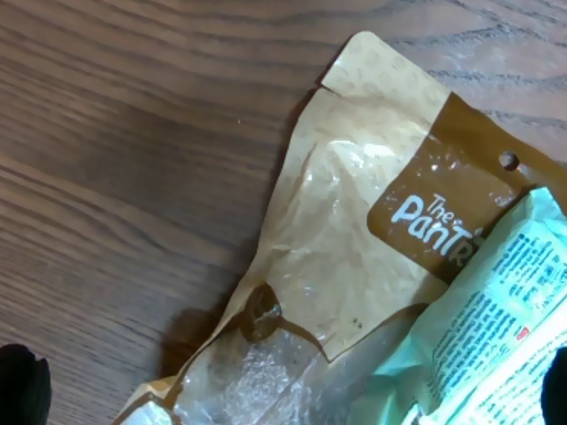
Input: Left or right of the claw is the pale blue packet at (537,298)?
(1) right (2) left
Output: 1
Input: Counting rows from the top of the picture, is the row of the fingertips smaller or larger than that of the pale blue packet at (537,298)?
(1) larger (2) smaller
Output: 1
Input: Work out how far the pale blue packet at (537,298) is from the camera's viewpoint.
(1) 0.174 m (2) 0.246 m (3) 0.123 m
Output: 1
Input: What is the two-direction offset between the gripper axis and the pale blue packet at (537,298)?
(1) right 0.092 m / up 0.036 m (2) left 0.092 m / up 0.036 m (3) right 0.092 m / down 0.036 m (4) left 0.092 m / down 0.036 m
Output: 3
